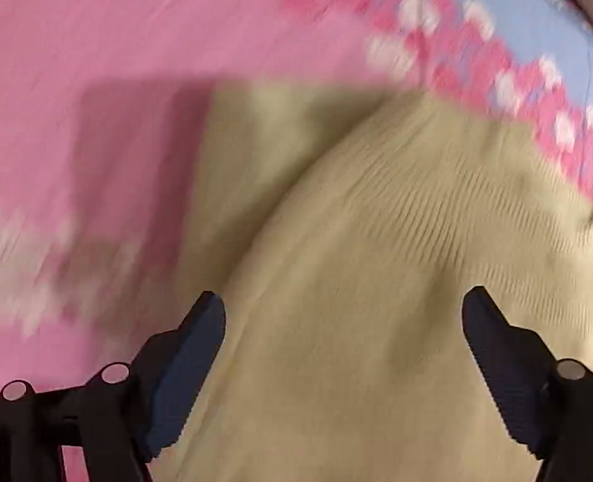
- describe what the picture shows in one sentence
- A beige ribbed knit garment lies on a pink cloth with white and blue patterned areas, with two dark gripper fingers reaching in from the bottom corners.
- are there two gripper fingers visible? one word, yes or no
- yes
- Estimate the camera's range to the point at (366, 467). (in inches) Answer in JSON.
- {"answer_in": 8.8}
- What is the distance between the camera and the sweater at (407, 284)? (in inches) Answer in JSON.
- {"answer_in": 9.4}
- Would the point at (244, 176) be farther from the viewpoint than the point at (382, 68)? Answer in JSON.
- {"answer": false}
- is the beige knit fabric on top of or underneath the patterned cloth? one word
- on
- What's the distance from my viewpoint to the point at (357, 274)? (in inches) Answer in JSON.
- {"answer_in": 9.0}
